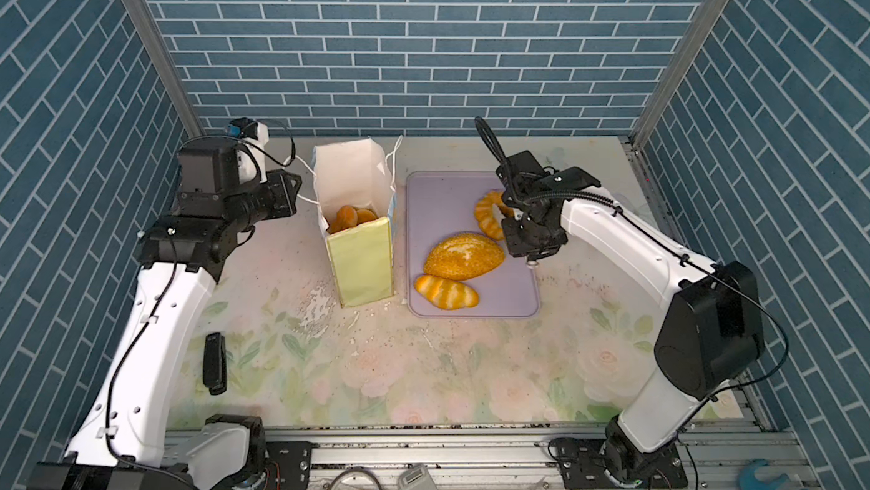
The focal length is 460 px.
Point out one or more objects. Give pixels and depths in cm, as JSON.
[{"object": "white paper gift bag", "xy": [359, 172], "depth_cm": 94.0}, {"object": "small round striped bun", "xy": [351, 215], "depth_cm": 98.1}]
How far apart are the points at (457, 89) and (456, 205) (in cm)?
29.9
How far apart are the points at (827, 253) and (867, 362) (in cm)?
15.7
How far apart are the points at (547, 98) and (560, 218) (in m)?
0.635
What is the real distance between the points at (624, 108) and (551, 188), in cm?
73.4
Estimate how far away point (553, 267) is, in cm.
99.4
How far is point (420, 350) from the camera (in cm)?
88.4
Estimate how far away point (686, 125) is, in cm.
108.8
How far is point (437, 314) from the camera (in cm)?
92.1
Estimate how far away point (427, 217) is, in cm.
106.8
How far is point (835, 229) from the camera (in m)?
0.709
